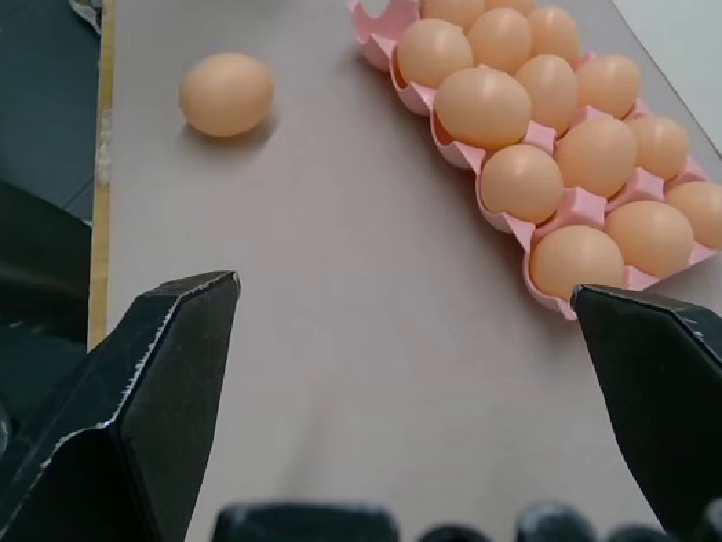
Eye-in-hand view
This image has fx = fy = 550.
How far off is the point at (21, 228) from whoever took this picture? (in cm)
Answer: 40 cm
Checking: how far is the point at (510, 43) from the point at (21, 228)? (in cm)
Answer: 36 cm
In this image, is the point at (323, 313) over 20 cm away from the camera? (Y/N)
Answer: Y
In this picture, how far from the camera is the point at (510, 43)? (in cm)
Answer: 31 cm
